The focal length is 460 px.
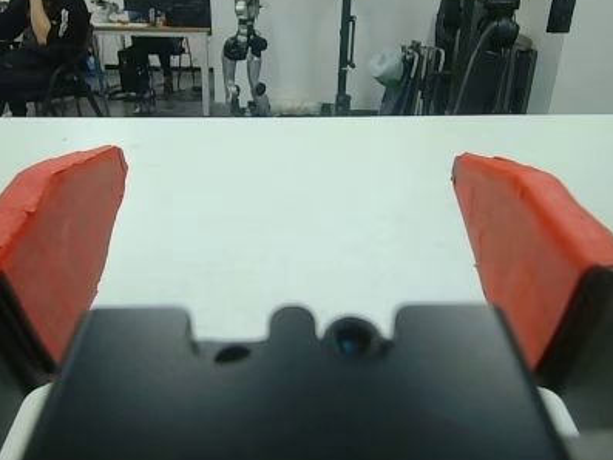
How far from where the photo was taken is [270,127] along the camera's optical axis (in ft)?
2.302

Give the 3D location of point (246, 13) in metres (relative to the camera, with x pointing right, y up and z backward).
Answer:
(-0.432, 1.557, -3.243)

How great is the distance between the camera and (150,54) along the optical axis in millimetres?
3940

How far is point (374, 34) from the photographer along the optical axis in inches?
143.23

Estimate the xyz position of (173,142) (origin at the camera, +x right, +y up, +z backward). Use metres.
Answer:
(-0.172, 0.113, -0.593)

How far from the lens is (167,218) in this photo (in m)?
0.362

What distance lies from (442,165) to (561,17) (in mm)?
2157

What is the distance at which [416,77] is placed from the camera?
3583 millimetres

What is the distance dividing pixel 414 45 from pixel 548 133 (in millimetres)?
3223

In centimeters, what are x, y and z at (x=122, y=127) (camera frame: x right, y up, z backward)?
(-27.3, 15.2, -67.4)

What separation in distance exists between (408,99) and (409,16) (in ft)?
2.082

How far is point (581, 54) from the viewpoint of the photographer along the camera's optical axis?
9.243 ft

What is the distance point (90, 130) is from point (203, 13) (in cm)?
346.1

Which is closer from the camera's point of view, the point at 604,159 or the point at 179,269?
the point at 179,269

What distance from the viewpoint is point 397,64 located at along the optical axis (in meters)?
3.643

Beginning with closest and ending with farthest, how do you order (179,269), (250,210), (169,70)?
1. (179,269)
2. (250,210)
3. (169,70)

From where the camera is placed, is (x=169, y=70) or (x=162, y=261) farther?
(x=169, y=70)

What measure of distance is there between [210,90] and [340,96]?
1.136 m

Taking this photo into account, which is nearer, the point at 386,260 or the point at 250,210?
the point at 386,260

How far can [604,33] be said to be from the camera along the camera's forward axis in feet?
9.020

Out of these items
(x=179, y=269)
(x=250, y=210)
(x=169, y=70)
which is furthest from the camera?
(x=169, y=70)

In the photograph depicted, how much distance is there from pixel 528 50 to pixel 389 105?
1.112 meters

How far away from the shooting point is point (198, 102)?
13.316ft
